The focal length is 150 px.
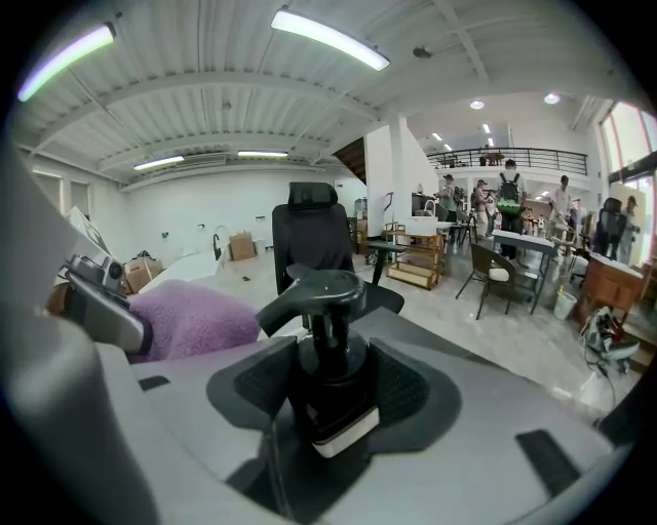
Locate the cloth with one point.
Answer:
(191, 319)

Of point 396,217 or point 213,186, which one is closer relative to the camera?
point 396,217

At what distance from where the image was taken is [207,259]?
5.207 feet

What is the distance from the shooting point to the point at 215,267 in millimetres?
1292

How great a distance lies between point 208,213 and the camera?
371.8 centimetres

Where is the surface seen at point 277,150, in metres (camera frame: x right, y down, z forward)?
(-1.397, -2.929, 3.340)

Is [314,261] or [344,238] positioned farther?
[344,238]

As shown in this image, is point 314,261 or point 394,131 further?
point 394,131

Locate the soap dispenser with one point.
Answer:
[325,355]

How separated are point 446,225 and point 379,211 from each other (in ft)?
5.598

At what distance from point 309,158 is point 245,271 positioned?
396.7 cm

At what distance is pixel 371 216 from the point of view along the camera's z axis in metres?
3.214

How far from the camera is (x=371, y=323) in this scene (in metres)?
0.244

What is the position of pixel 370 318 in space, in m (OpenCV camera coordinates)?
(0.066, 0.095, 0.258)

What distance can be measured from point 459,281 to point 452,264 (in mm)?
289

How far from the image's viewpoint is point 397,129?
1.982 meters

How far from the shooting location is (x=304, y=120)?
8.005 feet

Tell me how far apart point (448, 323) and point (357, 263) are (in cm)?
201.7

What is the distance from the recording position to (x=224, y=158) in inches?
122.12
